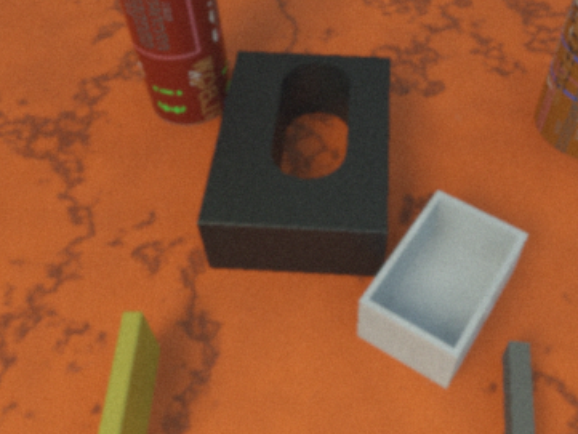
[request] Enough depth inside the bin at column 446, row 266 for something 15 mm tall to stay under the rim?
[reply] yes
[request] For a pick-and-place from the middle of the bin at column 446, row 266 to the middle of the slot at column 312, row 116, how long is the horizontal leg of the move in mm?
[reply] 114
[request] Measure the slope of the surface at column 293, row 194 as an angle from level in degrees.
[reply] 0
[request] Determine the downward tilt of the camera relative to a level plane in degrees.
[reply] 54
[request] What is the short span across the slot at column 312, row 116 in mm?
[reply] 40
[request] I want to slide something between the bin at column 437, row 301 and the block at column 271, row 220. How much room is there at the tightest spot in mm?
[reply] 6
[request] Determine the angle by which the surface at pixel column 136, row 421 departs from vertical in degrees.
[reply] 0
